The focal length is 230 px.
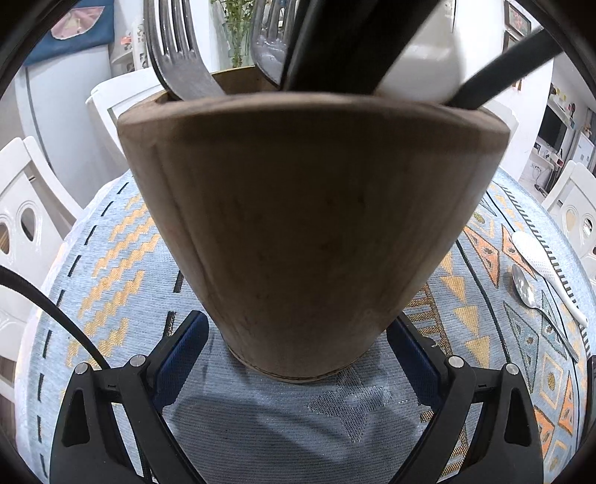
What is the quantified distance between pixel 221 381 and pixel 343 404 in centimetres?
5.9

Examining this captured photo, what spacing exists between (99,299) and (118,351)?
0.144 feet

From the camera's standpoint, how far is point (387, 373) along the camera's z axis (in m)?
0.096

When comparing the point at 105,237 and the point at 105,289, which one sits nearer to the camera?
the point at 105,289

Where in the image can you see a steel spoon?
(525, 290)

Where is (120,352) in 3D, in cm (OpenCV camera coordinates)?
(-9.5, 5.8, 9.0)

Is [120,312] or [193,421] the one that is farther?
[120,312]

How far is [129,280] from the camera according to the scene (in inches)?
4.81

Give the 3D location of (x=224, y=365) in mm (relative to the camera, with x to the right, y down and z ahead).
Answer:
(-34, 59, 100)

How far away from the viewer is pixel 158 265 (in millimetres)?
131

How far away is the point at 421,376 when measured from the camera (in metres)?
0.069

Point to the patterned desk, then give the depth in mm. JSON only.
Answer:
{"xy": [111, 260], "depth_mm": 131}

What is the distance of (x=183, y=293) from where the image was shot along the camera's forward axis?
0.391 feet

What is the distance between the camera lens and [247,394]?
0.090 m

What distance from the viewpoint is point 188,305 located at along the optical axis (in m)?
0.115

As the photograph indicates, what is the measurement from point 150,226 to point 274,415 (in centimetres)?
15.3

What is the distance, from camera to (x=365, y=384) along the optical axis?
9.3cm

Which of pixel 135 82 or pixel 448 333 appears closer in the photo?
pixel 448 333

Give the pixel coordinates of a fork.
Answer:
[178,56]

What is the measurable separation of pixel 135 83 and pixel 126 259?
449mm

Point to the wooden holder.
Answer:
[313,231]
